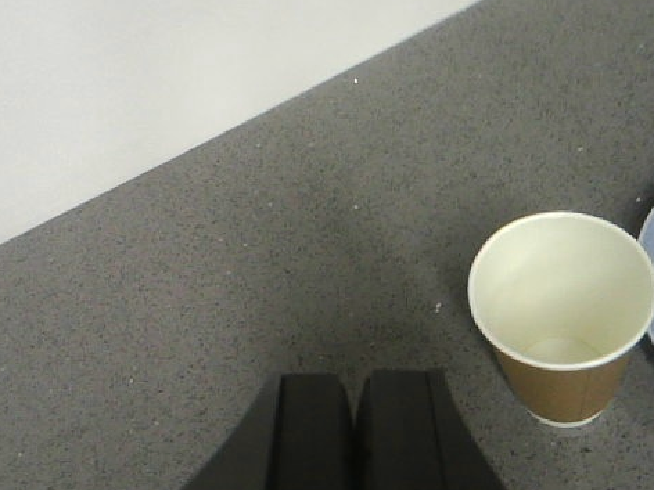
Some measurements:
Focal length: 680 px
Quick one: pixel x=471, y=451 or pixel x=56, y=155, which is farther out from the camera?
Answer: pixel x=56, y=155
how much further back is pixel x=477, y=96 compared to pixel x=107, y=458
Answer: 0.086 metres
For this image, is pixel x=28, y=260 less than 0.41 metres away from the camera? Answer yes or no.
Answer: no
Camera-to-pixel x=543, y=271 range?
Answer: 0.386 metres
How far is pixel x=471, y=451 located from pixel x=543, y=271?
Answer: 0.311 metres
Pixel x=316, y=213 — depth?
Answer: 0.572 metres
